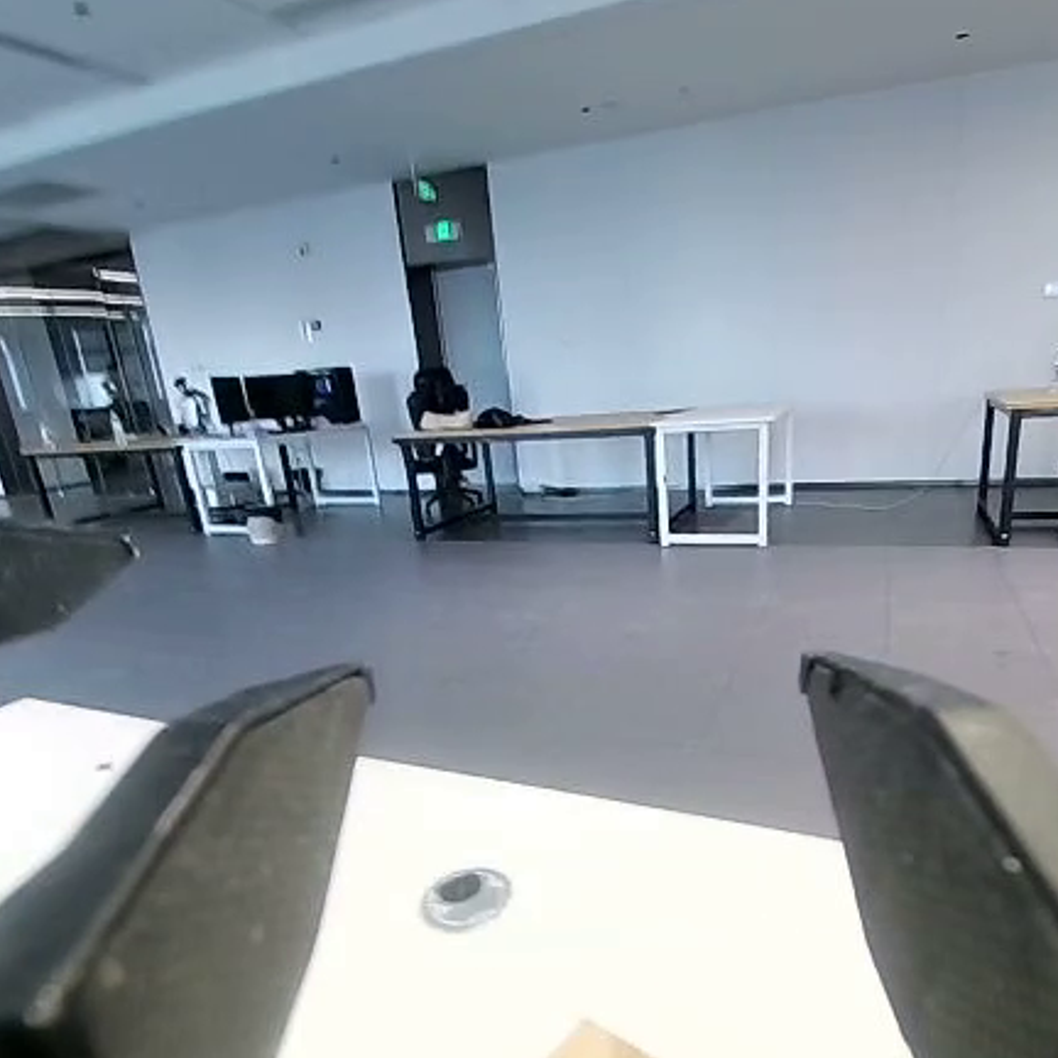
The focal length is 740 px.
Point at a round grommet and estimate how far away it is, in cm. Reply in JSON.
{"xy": [464, 902], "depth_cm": 42.2}
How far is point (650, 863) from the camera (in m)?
0.433
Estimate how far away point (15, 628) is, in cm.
19.4
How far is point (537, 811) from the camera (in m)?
0.487
